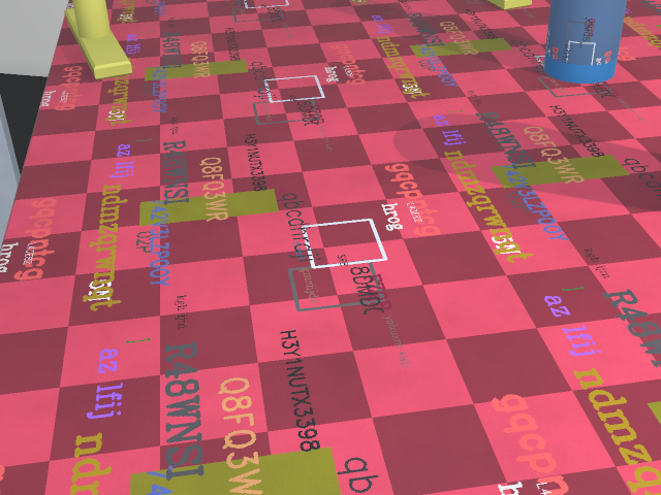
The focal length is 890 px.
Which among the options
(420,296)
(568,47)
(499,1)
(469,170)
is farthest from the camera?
(499,1)

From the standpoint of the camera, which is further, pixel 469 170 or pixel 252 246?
pixel 469 170

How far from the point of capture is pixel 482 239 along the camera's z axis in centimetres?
50.4

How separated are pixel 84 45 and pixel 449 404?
1.650 feet

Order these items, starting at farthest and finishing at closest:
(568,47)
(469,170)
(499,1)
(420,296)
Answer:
(499,1) > (568,47) > (469,170) > (420,296)

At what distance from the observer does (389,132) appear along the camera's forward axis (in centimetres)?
62.2

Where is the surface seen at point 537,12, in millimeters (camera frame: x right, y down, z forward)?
(192, -218, 823)

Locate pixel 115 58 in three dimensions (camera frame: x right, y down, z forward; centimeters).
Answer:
(-17.5, -15.4, 72.2)

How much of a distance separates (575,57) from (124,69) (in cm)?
35.6

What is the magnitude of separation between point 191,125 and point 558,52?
0.286 m

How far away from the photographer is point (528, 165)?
1.891 ft

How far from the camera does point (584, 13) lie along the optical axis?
0.655m

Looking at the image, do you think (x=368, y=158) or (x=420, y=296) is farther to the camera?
(x=368, y=158)

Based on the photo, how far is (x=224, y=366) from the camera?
41.8 cm

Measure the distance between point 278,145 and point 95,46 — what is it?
0.233 metres

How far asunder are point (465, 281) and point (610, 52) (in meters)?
0.300

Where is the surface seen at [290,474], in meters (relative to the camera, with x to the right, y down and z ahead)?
(-0.016, 0.093, 0.361)

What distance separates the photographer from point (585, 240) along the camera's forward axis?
50.0cm

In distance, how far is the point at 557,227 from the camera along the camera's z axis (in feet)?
1.683

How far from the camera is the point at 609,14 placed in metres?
0.656

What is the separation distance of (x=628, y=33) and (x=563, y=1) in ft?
0.462

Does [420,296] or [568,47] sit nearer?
[420,296]

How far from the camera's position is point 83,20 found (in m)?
0.753
